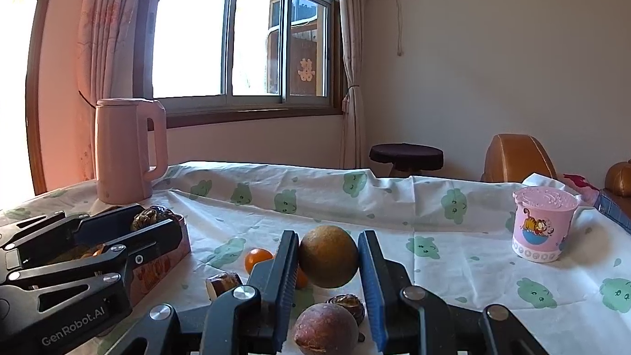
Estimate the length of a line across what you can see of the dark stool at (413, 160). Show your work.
Real span: about 55.3 cm
Edges: (372, 160), (443, 160)
Span in pixels = 443 - 372 = 71 px
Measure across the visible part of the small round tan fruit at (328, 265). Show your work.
Real span: about 2.7 cm
Edges: (328, 225), (328, 288)
Span in pixels = 288 - 225 = 63 px
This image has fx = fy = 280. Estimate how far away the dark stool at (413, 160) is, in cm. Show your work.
Distance from the camera = focal length * real span / span in pixels = 280 * 55.3 / 71 = 218.1 cm
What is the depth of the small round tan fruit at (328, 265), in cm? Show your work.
Distance from the camera = focal length * real span / span in pixels = 280 * 2.7 / 63 = 12.0 cm
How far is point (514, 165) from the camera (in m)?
1.091
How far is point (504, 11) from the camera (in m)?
1.817
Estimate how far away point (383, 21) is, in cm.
245.3
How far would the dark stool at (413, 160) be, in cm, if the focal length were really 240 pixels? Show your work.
Distance from the camera = focal length * real span / span in pixels = 240 * 55.3 / 71 = 186.9 cm
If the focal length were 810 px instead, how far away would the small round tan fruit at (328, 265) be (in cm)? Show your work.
Distance from the camera = focal length * real span / span in pixels = 810 * 2.7 / 63 = 34.7 cm
